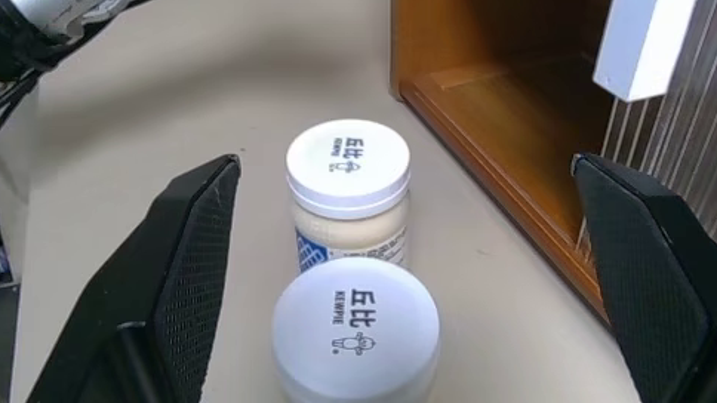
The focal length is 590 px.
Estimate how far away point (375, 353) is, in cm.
17.3
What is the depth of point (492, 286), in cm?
30.4
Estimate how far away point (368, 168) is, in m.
0.245
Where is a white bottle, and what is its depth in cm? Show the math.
Position in the image: (347, 165)
Edge pixels: (293, 197), (407, 190)
Apparent size = √((407 − 293)² + (197 − 190)²) = 114 px
Actual size ≈ 4.8 cm
Depth = focal length × actual size / apparent size = 590 × 4.8 / 114 = 24.8 cm
